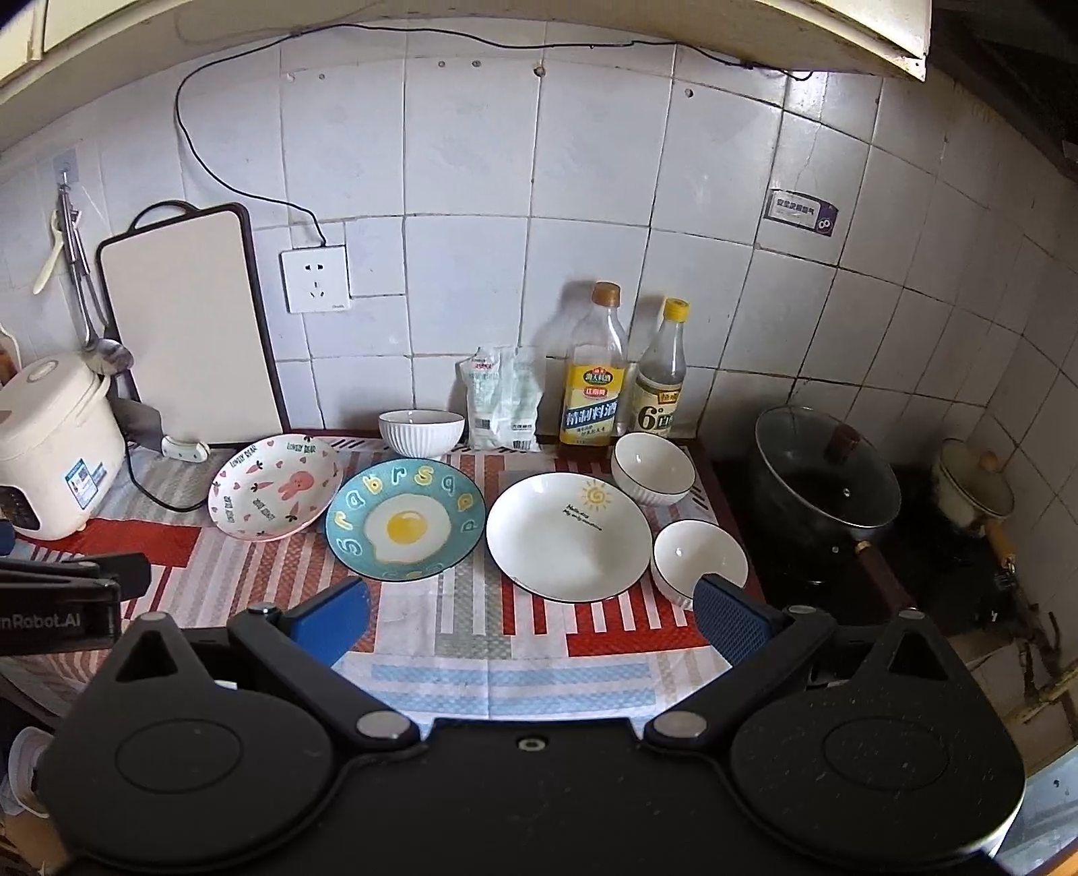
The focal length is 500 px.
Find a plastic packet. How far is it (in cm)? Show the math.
Position in the image: (503, 378)
Opposite edges: (502, 347), (502, 447)
Size in the image = 447 - 347 = 100 px
Real size ~ 14.2 cm
Distance from the camera = focal length * real size / size in the image = 500 * 14.2 / 100 = 71.0 cm
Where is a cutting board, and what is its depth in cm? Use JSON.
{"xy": [181, 278], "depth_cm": 52.6}
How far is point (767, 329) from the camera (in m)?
0.670
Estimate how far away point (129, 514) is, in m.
0.579
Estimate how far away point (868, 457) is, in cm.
62.4
